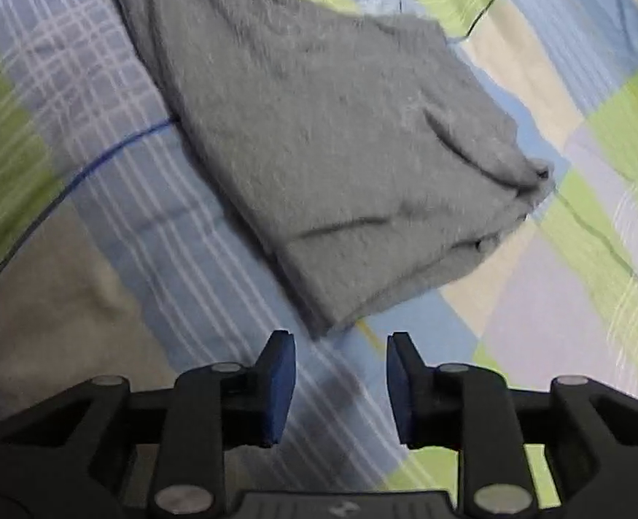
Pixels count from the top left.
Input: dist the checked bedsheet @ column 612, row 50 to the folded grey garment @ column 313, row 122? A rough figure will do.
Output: approximately 47 centimeters
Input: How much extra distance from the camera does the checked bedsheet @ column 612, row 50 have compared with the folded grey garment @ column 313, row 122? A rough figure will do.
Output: approximately 26 centimeters
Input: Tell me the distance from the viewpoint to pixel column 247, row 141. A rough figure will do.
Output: approximately 24 centimeters
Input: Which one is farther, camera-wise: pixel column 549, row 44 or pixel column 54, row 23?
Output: pixel column 549, row 44
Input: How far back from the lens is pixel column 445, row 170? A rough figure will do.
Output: approximately 31 centimeters
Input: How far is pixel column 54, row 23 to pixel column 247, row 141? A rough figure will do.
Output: approximately 11 centimeters
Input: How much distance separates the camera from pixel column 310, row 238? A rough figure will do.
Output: approximately 23 centimeters
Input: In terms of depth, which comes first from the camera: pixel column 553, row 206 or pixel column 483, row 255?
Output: pixel column 483, row 255
